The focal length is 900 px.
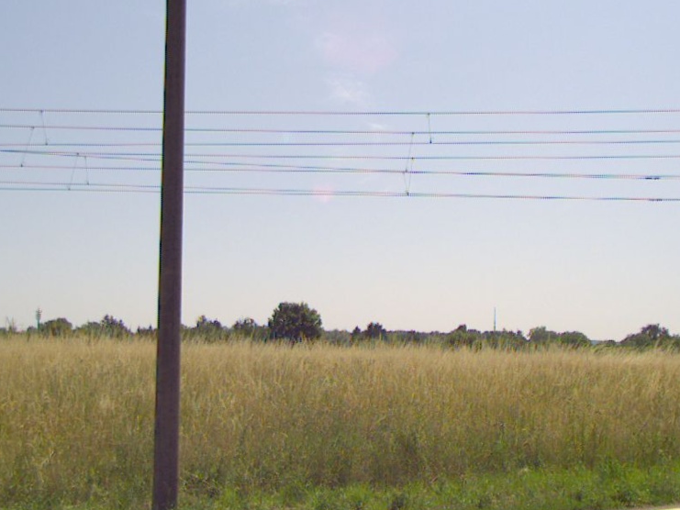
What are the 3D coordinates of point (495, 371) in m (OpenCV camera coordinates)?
(2.02, 1.48, 11.88)

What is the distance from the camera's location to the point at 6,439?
807 centimetres

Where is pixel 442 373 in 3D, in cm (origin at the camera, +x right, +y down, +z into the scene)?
(148, 167, 1314)

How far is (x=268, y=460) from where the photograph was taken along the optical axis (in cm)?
878

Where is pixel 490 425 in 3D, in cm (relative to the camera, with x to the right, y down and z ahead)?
(171, 187, 1032)

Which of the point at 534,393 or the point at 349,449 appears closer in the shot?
the point at 349,449

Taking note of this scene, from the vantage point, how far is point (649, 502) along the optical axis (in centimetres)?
830

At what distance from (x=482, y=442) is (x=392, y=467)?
4.45 feet

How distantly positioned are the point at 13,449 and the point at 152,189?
286 cm

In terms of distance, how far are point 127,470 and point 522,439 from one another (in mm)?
4646

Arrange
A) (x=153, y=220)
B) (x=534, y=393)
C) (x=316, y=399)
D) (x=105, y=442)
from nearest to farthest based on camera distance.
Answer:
1. (x=153, y=220)
2. (x=105, y=442)
3. (x=316, y=399)
4. (x=534, y=393)

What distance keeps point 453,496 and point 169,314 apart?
9.87ft

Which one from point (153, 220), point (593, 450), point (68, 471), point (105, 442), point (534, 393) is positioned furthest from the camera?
point (534, 393)

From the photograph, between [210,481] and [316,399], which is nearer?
[210,481]

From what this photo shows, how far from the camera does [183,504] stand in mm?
6724

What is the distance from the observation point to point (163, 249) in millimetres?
7193

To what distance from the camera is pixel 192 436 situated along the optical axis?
884 centimetres

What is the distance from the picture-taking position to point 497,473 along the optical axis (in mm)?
9120

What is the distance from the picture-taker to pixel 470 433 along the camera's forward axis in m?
10.1

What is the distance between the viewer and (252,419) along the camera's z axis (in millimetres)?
10343

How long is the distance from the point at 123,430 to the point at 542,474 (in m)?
4.26

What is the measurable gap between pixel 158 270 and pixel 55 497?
2.14 m

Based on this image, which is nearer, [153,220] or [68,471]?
[153,220]
